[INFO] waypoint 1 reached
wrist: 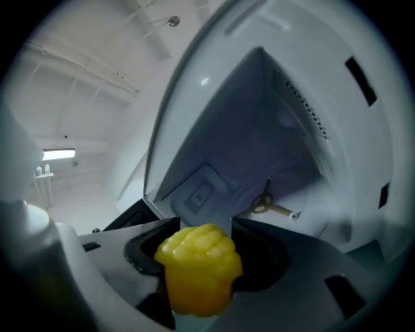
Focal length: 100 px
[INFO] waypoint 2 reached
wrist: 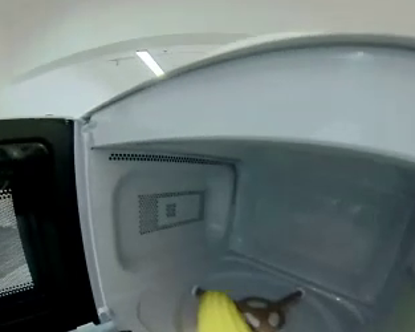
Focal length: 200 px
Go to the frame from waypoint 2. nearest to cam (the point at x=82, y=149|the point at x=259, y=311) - The point at x=82, y=149.
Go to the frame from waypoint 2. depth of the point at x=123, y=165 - 0.21 m.
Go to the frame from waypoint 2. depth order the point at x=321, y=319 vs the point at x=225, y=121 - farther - The point at x=321, y=319.
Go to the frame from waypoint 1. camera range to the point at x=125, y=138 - 1.86 m.
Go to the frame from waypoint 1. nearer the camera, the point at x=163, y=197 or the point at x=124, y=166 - The point at x=163, y=197.
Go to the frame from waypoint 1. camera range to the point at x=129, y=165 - 1.98 m.
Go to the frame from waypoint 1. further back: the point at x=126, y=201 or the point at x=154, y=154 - The point at x=126, y=201.
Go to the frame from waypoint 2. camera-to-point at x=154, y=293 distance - 0.20 m.
